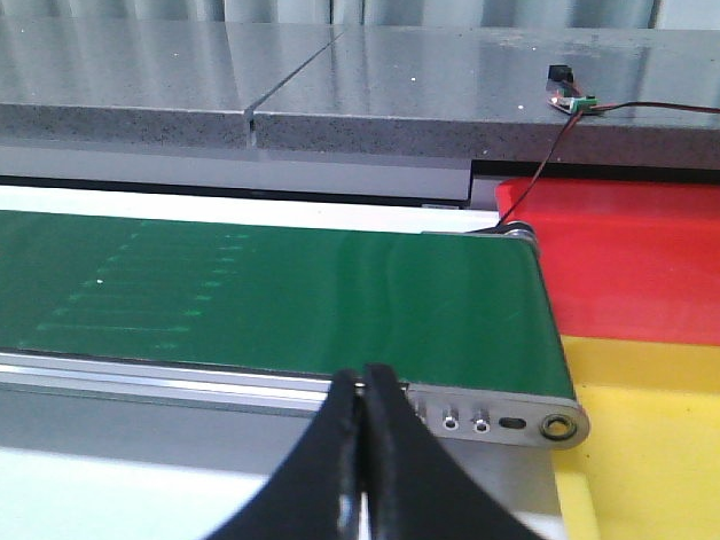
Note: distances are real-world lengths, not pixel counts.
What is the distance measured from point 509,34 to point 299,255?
0.763 m

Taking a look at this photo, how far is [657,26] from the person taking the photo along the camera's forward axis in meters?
1.037

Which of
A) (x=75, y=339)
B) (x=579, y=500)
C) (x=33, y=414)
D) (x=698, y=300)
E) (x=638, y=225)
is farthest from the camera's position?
(x=638, y=225)

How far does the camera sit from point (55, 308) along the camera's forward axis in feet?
1.026

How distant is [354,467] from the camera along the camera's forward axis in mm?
81

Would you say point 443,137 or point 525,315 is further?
point 443,137

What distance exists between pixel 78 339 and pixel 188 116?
1.090 ft

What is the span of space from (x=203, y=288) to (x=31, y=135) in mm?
403

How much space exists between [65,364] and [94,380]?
0.016m

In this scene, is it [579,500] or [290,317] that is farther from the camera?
[290,317]

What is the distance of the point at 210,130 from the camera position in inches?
22.30

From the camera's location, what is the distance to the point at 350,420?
91 millimetres

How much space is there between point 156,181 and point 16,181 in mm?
168

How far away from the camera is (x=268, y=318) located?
0.305 meters

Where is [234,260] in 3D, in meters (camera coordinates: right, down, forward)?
(-0.080, -0.006, 0.357)

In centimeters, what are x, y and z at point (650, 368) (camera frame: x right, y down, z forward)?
(17.7, 6.0, 34.8)

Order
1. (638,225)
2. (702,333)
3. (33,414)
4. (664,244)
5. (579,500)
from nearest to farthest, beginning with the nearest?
(579,500)
(33,414)
(702,333)
(664,244)
(638,225)

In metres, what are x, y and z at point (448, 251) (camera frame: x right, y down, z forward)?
(0.057, -0.012, 0.365)

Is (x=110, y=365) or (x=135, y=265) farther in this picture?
(x=135, y=265)

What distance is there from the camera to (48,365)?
28.3cm

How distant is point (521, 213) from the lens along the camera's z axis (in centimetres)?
54.8

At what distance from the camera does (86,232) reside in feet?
1.290

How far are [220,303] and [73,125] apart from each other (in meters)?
0.385
